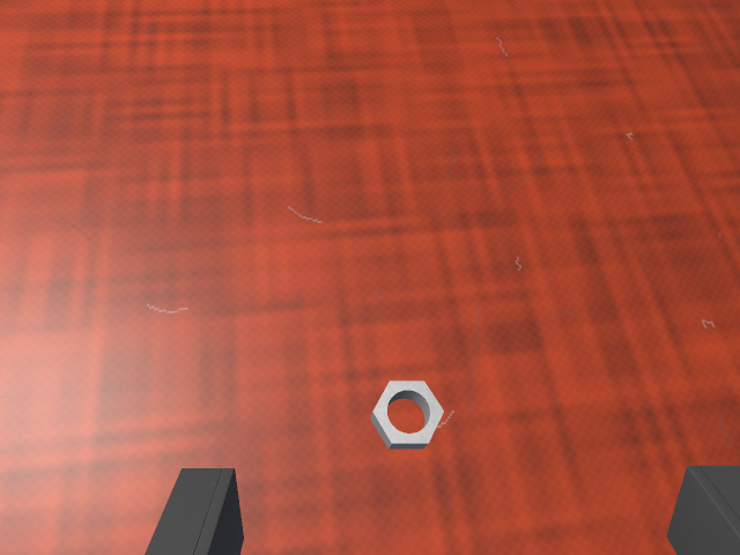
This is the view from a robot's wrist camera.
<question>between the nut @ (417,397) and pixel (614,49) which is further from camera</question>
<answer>Pixel (614,49)</answer>
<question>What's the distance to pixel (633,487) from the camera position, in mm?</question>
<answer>117 mm</answer>
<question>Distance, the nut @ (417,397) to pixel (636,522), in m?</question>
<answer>0.051 m</answer>
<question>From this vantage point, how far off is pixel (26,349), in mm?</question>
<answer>120 mm</answer>
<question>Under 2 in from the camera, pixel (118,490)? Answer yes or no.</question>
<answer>No</answer>
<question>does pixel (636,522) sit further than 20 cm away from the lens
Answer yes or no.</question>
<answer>No</answer>
